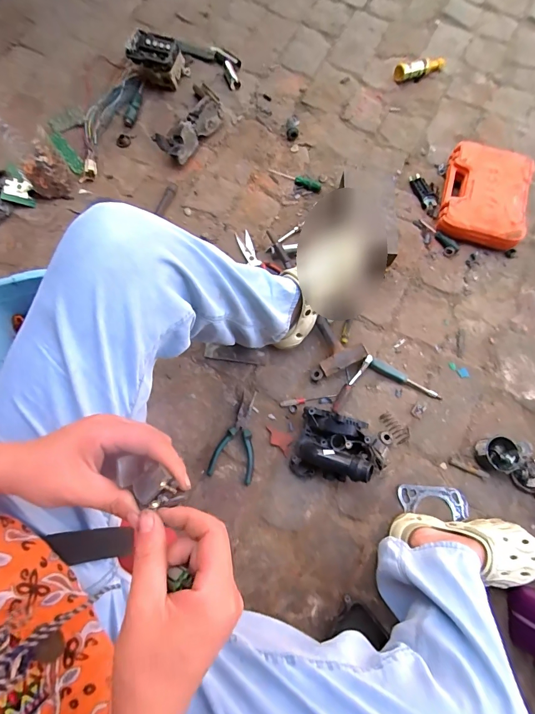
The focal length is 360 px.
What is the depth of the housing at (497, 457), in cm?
72.5
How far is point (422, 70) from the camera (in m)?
0.971
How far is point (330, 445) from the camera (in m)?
0.655
